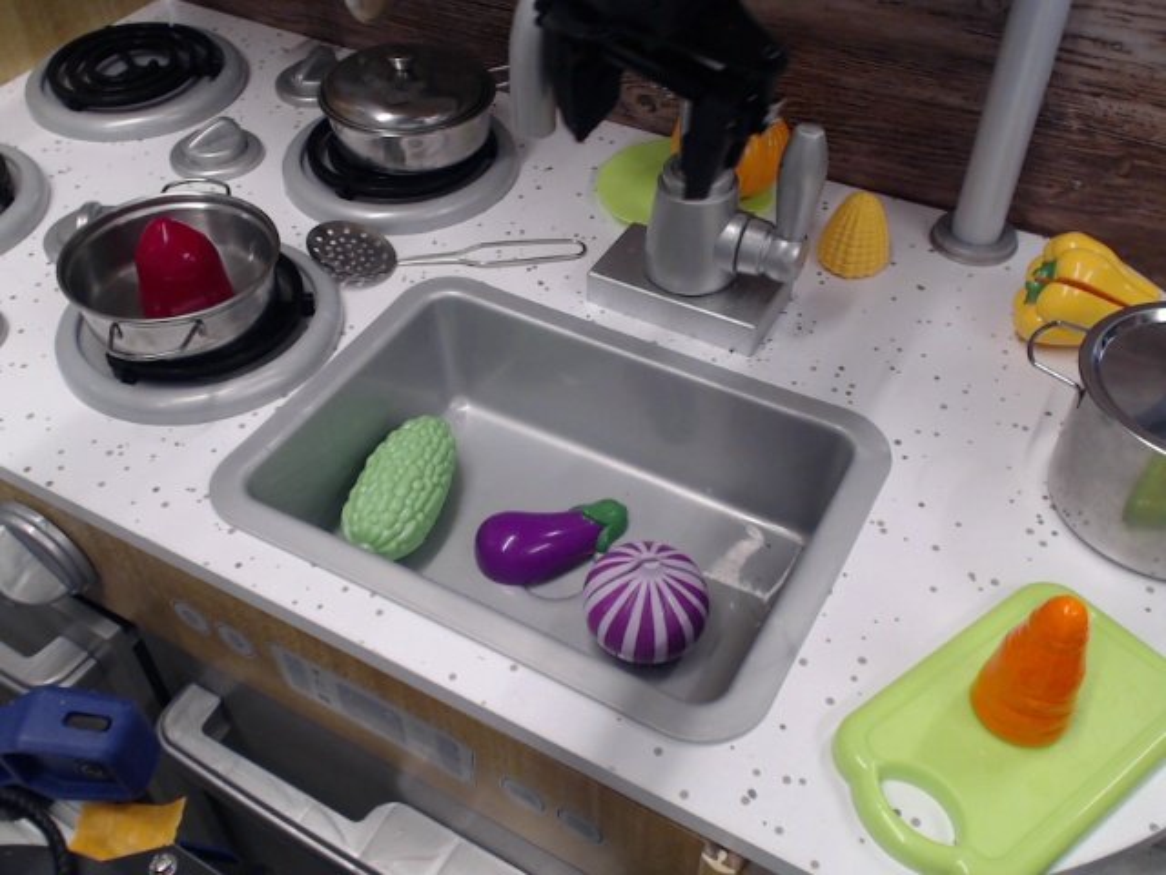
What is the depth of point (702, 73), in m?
0.377
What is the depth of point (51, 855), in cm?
26.4
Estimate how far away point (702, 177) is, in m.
0.396
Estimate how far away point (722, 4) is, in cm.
36.8
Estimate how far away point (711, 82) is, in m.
0.375
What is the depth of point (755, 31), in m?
0.360
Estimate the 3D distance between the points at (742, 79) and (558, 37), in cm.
7.1
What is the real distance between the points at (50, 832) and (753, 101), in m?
0.296
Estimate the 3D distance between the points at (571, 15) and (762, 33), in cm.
7.2
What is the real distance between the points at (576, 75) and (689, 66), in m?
0.047
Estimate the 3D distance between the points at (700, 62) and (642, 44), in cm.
2.2
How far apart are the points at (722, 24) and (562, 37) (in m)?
0.060
